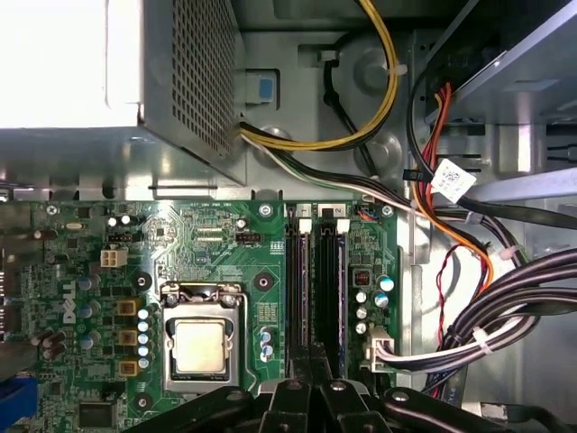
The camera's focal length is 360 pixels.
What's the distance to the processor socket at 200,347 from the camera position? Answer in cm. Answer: 21.1
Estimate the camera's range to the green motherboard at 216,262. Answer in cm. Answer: 21.6
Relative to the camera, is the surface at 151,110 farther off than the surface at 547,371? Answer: No.
